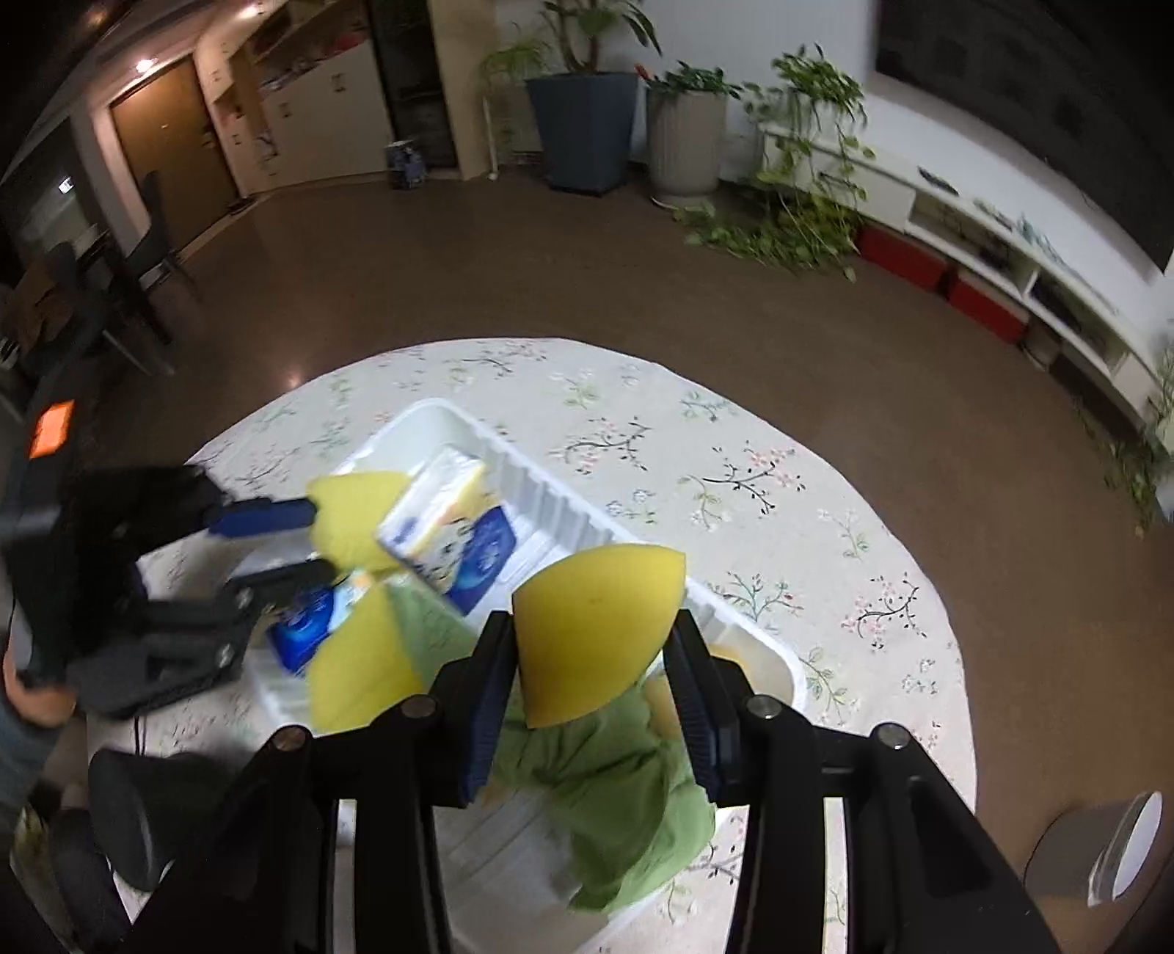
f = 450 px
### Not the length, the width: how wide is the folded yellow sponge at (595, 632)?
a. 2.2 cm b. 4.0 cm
b. 4.0 cm

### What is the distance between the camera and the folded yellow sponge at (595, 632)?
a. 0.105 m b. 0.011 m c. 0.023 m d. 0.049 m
a. 0.105 m

